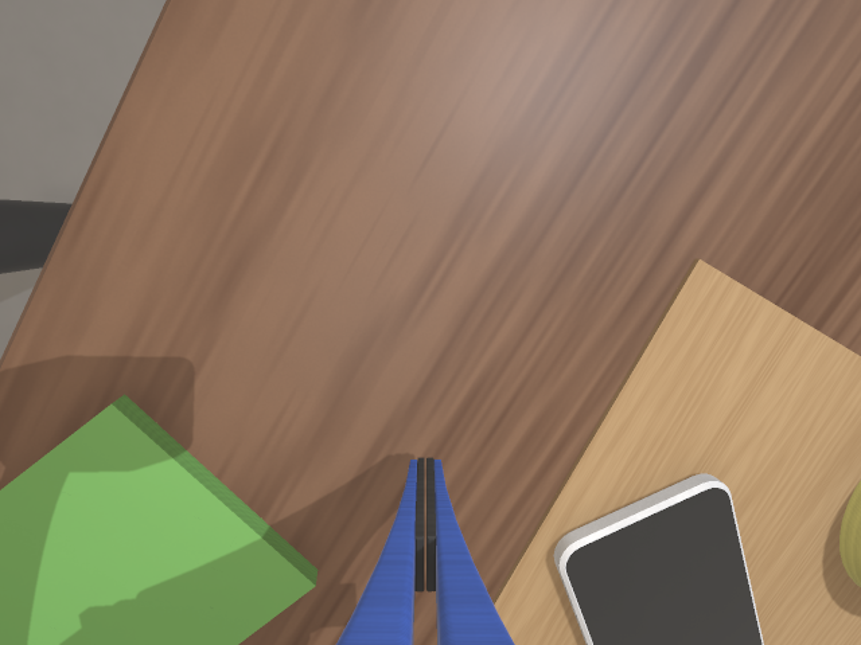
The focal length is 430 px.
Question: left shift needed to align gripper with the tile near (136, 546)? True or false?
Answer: true

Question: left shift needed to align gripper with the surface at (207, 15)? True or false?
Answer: true

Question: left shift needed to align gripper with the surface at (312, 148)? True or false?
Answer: true

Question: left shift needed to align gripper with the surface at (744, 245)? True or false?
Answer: false

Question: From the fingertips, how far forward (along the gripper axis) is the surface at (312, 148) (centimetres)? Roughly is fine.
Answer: 1 centimetre

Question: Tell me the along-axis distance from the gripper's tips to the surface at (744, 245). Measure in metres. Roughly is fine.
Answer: 0.03 metres

